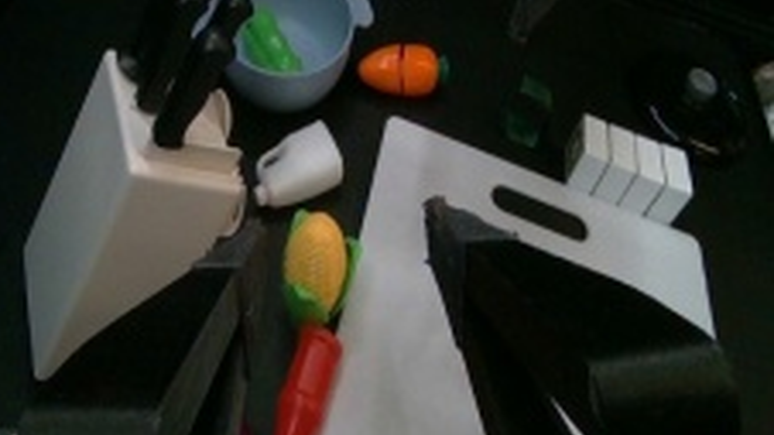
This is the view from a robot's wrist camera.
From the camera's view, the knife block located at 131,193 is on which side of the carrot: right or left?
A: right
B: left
B
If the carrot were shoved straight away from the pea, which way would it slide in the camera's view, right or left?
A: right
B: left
A
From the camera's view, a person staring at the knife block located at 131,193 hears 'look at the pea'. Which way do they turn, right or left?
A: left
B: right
B
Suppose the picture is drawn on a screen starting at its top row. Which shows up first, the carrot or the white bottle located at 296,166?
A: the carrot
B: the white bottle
A
